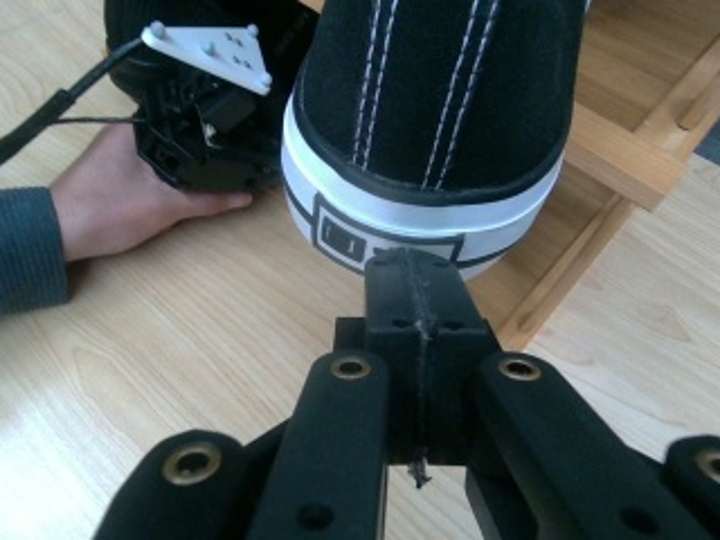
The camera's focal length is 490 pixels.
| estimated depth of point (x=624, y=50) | 0.21 m |
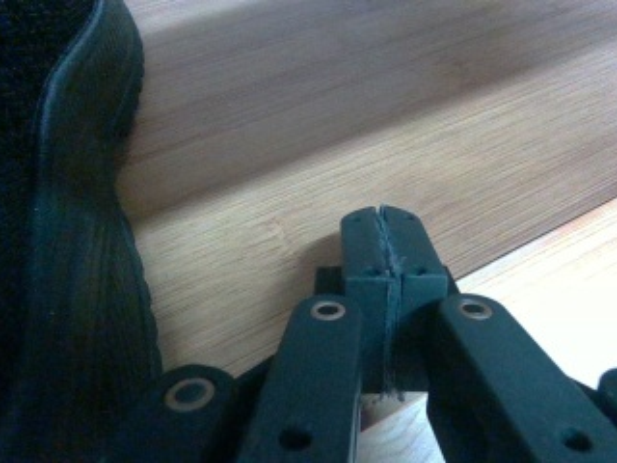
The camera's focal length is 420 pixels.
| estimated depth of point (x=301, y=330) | 0.07 m |
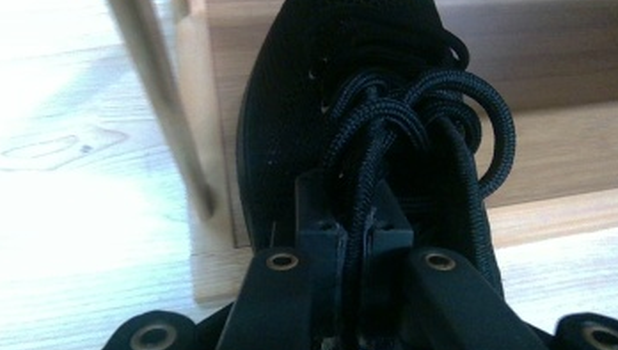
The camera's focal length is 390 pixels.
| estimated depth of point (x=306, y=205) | 0.09 m |
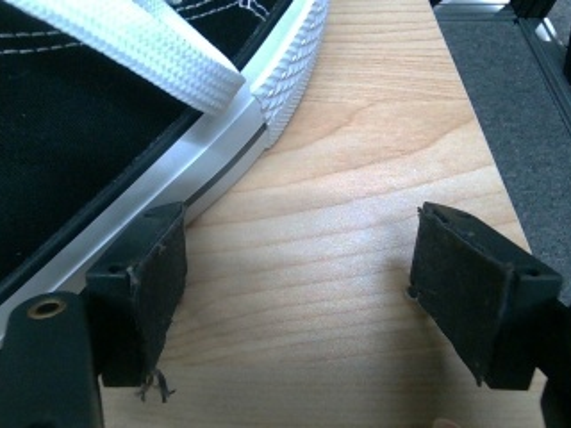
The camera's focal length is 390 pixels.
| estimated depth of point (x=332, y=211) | 0.12 m |
